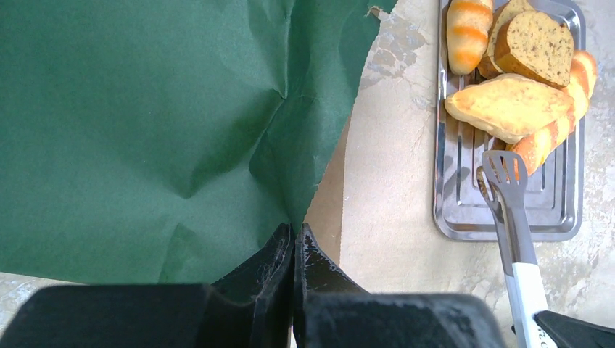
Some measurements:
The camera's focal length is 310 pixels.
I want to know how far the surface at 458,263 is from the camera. 39.2 cm
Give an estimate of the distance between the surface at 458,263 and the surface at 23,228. 45.2 cm
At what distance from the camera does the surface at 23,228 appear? 25.8 cm
